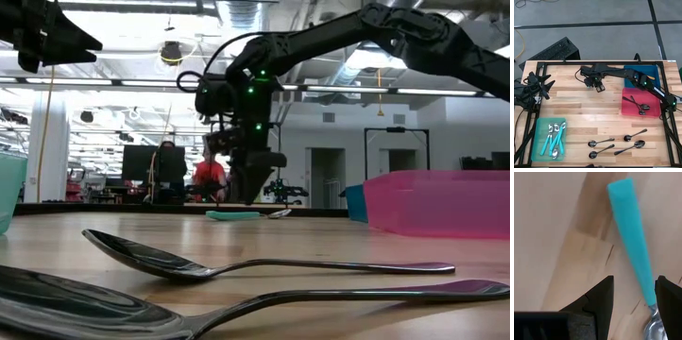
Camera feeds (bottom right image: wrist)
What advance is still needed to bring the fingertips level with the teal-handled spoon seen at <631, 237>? About 2.5 cm.
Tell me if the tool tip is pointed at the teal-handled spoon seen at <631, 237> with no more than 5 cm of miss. yes
